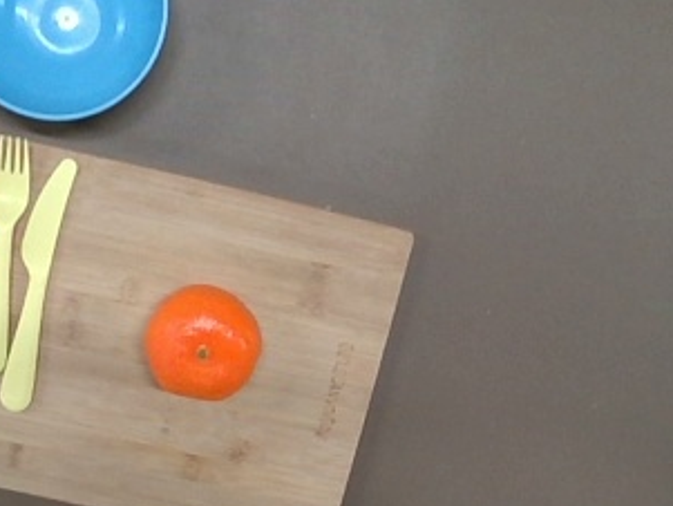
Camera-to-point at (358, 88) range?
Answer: Roughly 59.9 centimeters
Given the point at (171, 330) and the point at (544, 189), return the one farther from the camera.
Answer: The point at (544, 189)
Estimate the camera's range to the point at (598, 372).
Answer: Roughly 64.9 centimeters
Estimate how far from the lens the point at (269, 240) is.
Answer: Roughly 58.3 centimeters
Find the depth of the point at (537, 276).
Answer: Roughly 63.4 centimeters
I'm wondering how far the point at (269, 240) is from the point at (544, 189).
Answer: Roughly 19.3 centimeters
